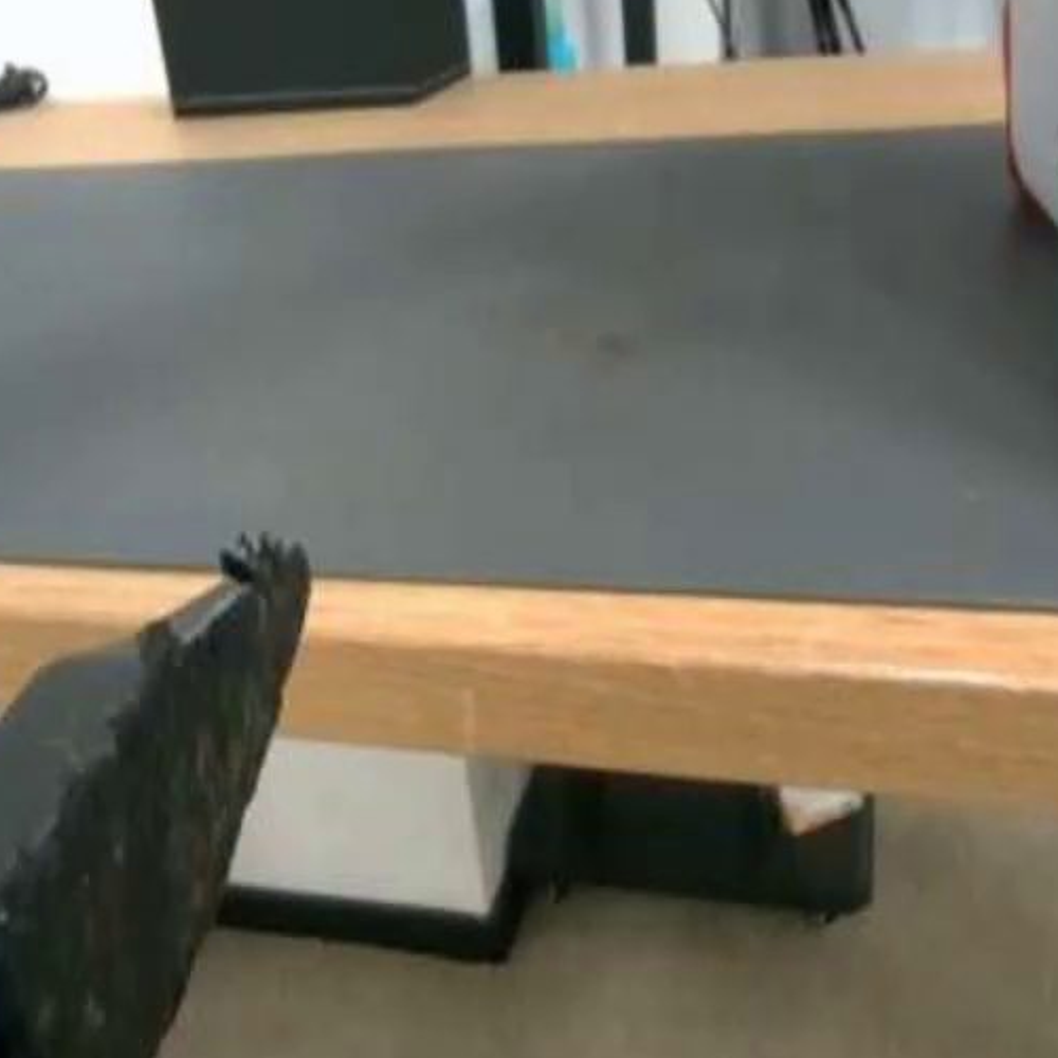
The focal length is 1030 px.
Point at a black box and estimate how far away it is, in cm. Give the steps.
Pixel: (320, 13)
Endpoints: (159, 32), (462, 1)
Span in pixels = √((462 − 159)² + (32 − 1)²) = 305 px
Actual span ≈ 22.7 cm
Depth = focal length × actual span / span in pixels = 1030 × 22.7 / 305 = 76.7 cm
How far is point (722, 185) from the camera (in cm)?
49.7
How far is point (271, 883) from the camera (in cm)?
137.4
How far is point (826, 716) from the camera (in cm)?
20.7
